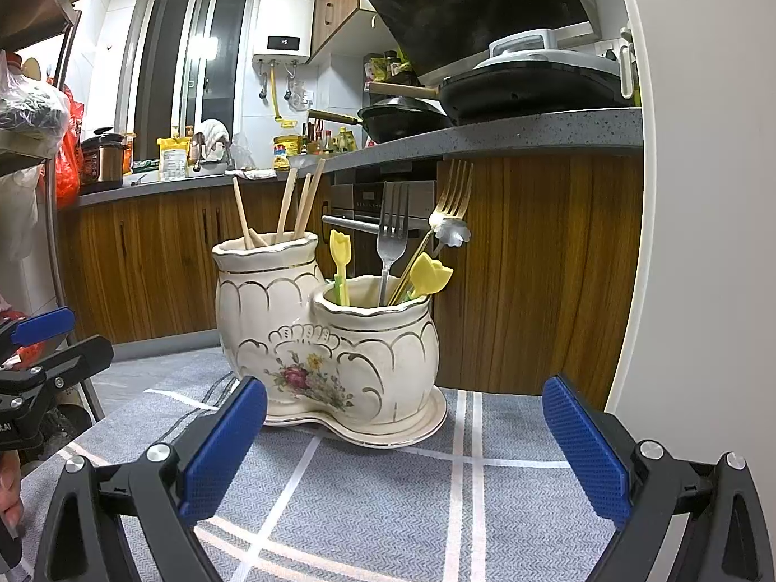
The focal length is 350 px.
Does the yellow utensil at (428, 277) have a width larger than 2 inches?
no

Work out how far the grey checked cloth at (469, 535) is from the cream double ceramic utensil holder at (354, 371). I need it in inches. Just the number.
5

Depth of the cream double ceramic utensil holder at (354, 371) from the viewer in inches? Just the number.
8

